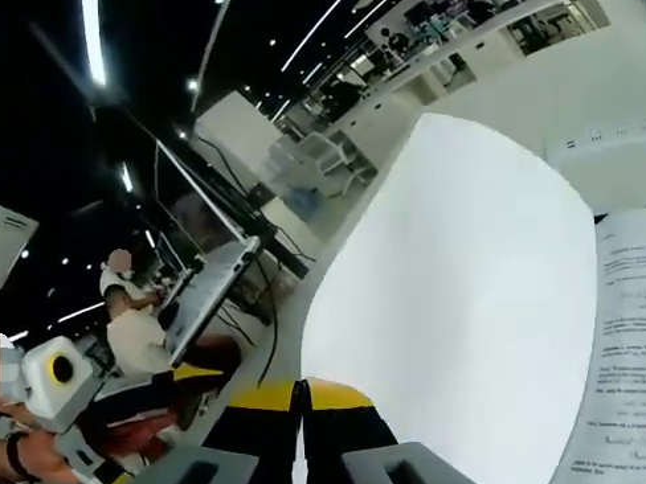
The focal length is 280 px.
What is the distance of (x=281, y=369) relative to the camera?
36.1 centimetres

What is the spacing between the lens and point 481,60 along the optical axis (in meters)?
1.485

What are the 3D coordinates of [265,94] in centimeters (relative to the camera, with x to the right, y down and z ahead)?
(-98.6, -273.2, 455.7)

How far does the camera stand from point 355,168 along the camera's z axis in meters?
3.161

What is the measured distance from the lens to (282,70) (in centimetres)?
443.0

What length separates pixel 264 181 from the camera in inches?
161.26

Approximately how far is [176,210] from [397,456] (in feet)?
2.189

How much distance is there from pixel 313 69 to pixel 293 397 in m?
5.533

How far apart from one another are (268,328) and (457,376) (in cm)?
38.8

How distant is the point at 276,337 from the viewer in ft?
1.457

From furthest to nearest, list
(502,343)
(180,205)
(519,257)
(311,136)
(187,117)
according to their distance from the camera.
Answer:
(187,117), (311,136), (180,205), (519,257), (502,343)

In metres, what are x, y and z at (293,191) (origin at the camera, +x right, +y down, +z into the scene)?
(-0.434, -0.763, 4.111)

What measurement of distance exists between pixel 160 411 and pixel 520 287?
329mm

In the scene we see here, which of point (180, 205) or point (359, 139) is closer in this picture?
point (180, 205)

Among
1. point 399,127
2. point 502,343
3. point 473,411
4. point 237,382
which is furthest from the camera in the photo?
point 399,127

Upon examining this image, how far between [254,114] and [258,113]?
0.080m

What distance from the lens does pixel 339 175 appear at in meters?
3.286

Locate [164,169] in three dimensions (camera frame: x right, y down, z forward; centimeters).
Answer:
(-29.5, -14.2, 45.7)

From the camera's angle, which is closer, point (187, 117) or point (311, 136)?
point (311, 136)

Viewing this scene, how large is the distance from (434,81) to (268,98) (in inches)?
122.82

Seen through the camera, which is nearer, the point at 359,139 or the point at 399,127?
the point at 399,127

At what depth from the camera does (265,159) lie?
13.690 feet

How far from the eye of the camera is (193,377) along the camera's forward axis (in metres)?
0.198
